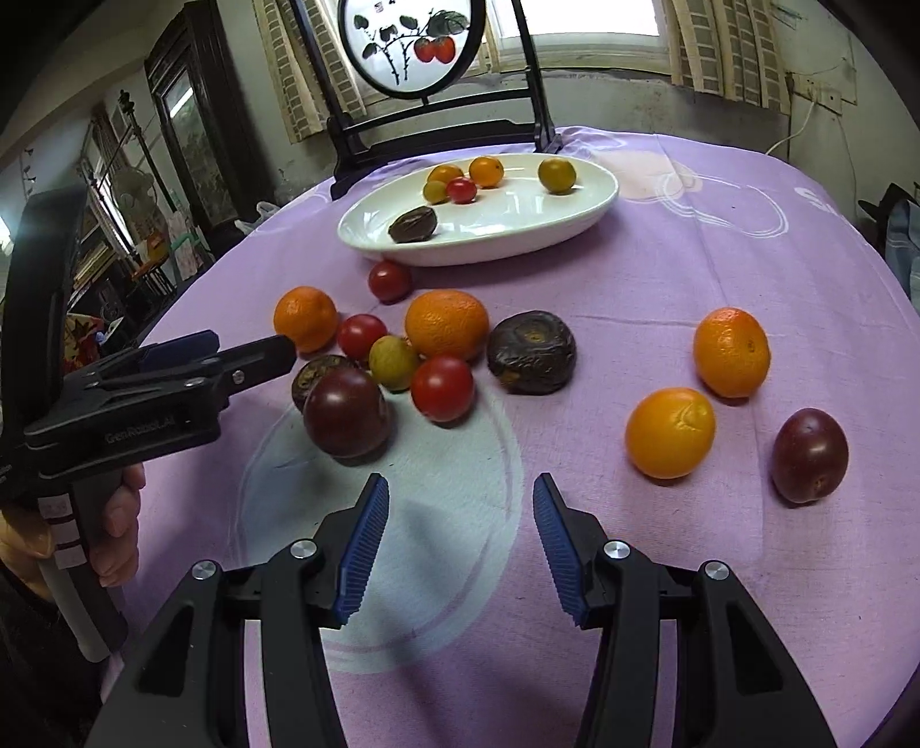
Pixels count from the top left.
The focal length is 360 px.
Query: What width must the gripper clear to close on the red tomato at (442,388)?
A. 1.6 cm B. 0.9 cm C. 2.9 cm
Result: C
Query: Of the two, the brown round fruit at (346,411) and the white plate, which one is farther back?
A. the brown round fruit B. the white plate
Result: B
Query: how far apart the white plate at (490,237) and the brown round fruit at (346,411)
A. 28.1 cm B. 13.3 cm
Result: B
